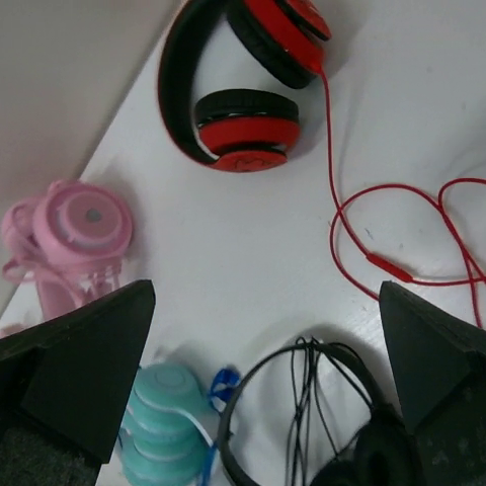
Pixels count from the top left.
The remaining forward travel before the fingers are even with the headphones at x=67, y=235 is 19.3 cm.
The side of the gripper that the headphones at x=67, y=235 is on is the left.
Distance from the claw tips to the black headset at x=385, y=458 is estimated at 23.3 cm.
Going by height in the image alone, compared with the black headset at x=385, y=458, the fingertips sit higher.
